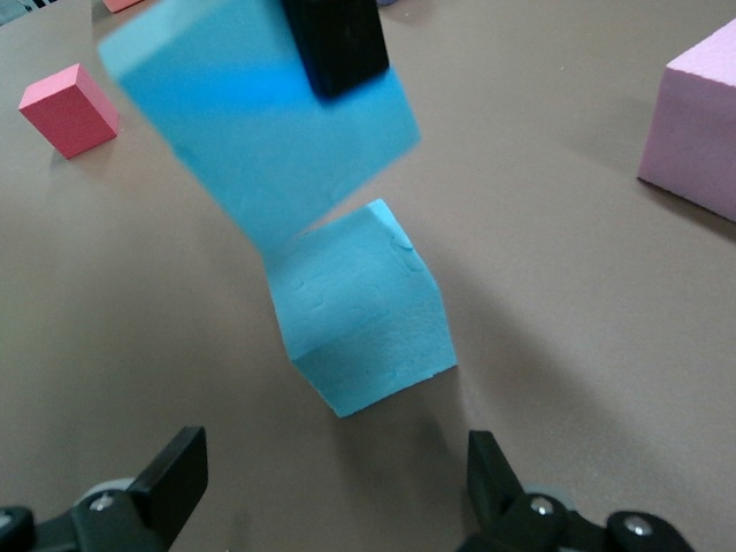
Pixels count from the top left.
Operator: does the gripper need to shift right to line up with the held block at pixel column 253, row 128
Robot: nope
Operator: In the gripper's frame of reference, is the held block at pixel column 253, row 128 up or down from the jaws' axis, and how much? Report lengths in centimetres. A rough figure will do. Don't use digits.
Robot: eleven centimetres up
Operator: Work out how far the gripper fingertips are from the resting block at pixel column 362, row 312. Report lengths in centimetres. A rough figure will do. Don't use digits.
Robot: five centimetres
Operator: Along the viewing direction, how far away is the held block at pixel column 253, row 128? Report lengths in centimetres. A rough figure will do. Don't use digits.
Robot: fourteen centimetres
